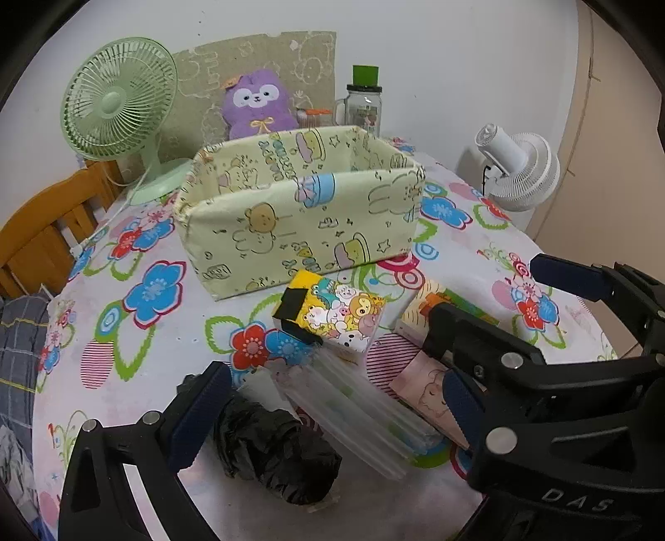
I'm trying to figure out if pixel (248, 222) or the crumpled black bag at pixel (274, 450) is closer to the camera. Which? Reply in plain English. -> Pretty sure it's the crumpled black bag at pixel (274, 450).
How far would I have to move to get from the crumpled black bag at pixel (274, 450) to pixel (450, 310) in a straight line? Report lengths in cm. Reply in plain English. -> Around 9.7 centimetres, point to point.
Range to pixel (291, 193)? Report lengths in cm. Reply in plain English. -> The camera is 15.6 centimetres from pixel (291, 193).
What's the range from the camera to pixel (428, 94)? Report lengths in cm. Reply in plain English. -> I'd estimate 51.7 centimetres.
